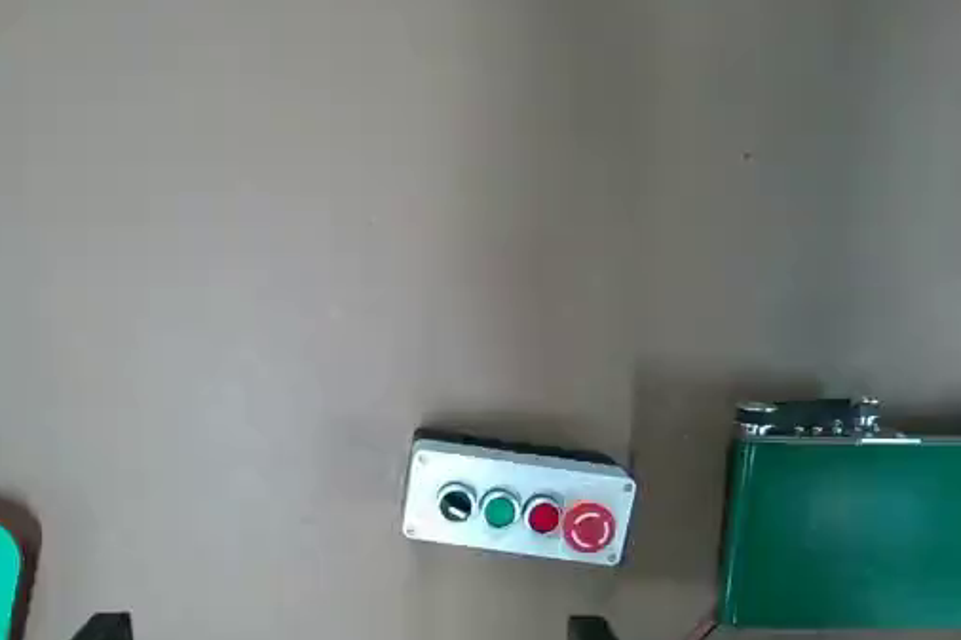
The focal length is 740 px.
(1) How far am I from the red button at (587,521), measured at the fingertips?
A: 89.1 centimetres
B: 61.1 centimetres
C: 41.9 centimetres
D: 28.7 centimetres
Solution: C
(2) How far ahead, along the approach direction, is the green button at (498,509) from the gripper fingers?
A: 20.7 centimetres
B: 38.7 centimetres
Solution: B
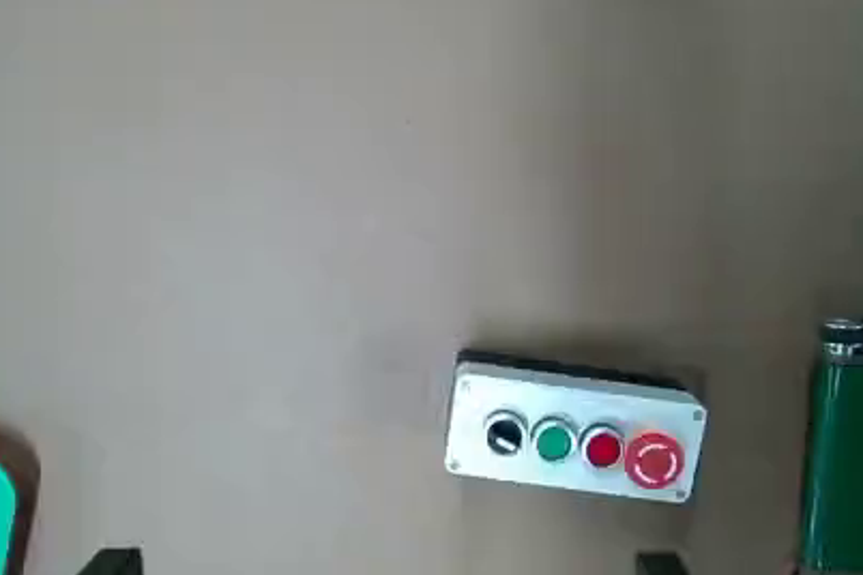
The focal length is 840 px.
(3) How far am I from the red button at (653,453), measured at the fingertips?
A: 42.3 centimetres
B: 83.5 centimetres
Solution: A
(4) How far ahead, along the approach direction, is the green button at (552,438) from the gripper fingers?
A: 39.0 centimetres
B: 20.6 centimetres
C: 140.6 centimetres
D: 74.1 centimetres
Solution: A
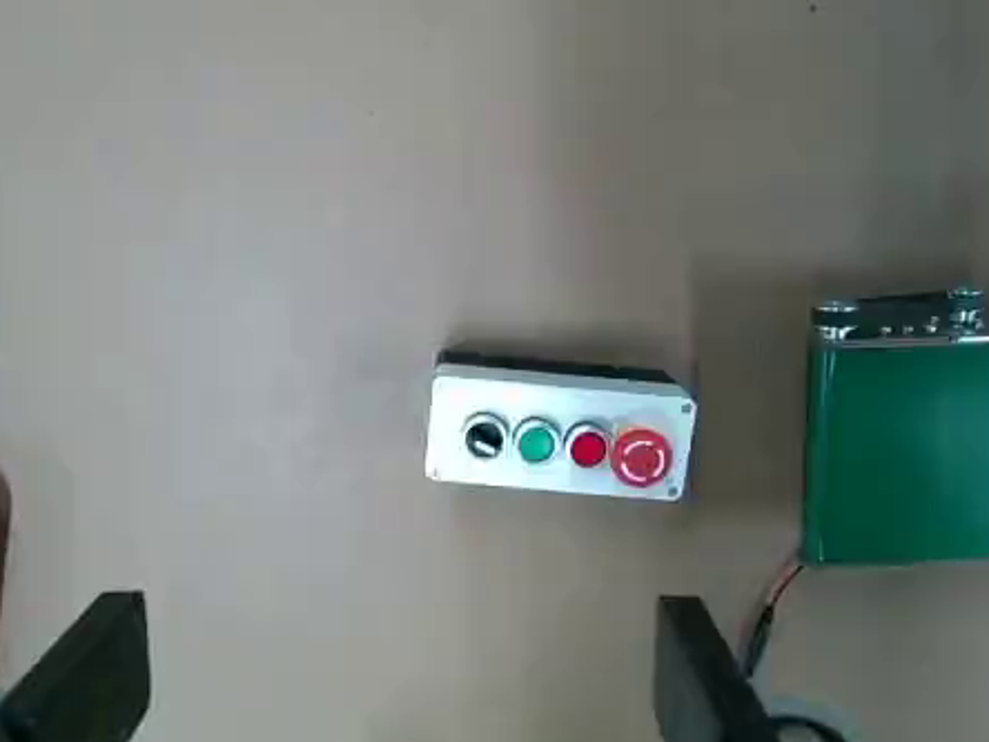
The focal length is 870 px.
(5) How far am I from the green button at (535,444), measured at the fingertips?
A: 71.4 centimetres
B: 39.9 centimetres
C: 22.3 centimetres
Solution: B
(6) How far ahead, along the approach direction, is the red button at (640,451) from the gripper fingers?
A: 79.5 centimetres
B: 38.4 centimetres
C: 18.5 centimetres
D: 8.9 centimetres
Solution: B
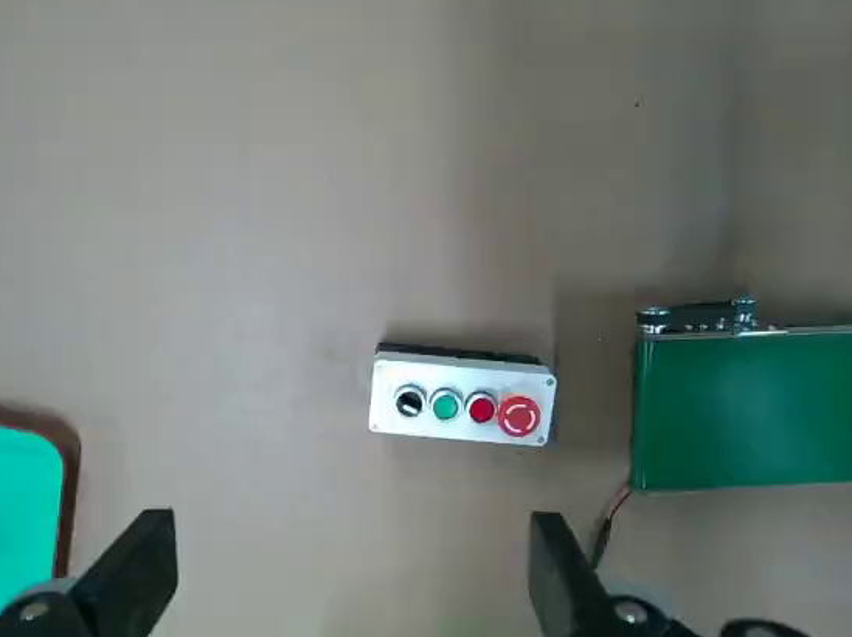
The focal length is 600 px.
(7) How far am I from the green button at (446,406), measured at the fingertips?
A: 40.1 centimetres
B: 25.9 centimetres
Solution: A
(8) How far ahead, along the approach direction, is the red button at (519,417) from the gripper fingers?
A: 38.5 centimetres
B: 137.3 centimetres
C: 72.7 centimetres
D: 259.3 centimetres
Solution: A
